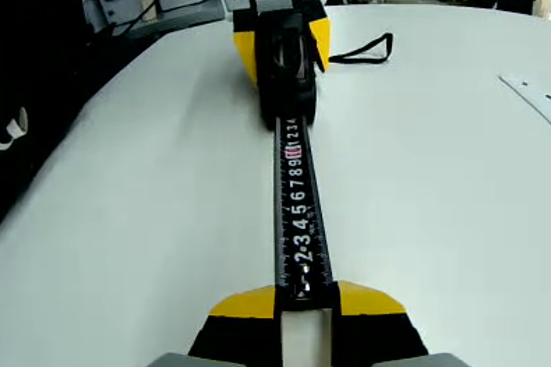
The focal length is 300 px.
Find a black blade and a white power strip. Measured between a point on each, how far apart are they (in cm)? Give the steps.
Black blade: pixel (303, 276), depth ~ 12.3 cm
White power strip: pixel (548, 101), depth ~ 24.7 cm
Gap across the image ~ 28.9 cm
Depth gap = 24.7 - 12.3 = 12.4 cm
Distance = sqrt(gap across the image**2 + depth gap**2) = sqrt(28.9**2 + 12.4**2) = 31.4 cm
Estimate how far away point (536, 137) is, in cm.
20.1
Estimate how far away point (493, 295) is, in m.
0.11
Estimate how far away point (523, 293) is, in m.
0.11
